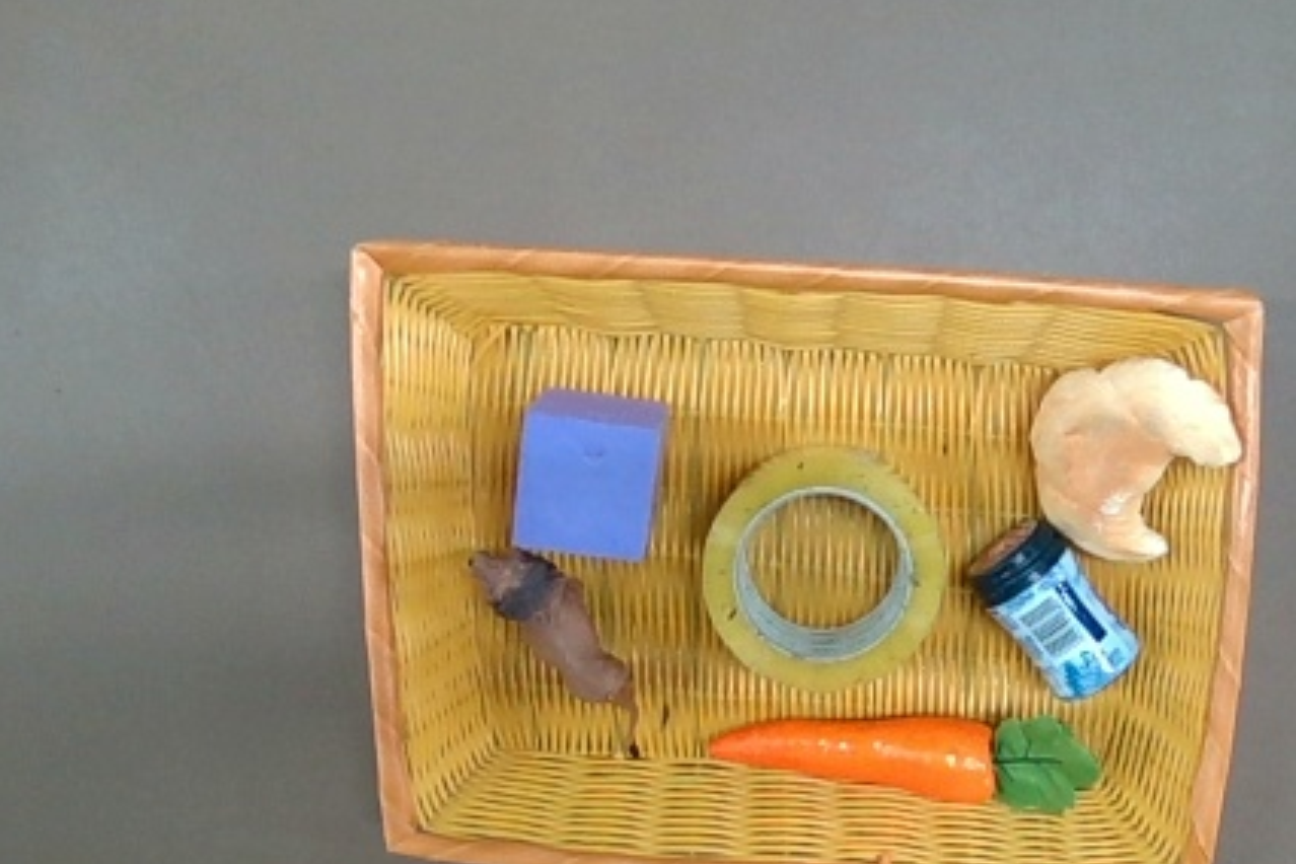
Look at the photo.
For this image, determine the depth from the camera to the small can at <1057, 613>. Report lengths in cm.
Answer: 54.6 centimetres
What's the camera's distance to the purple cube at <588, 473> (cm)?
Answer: 52.1 centimetres
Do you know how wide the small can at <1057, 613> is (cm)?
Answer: 4.2 centimetres
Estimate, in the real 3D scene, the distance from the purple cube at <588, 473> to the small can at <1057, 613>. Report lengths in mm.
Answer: 223 millimetres
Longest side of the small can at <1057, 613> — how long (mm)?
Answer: 82 millimetres
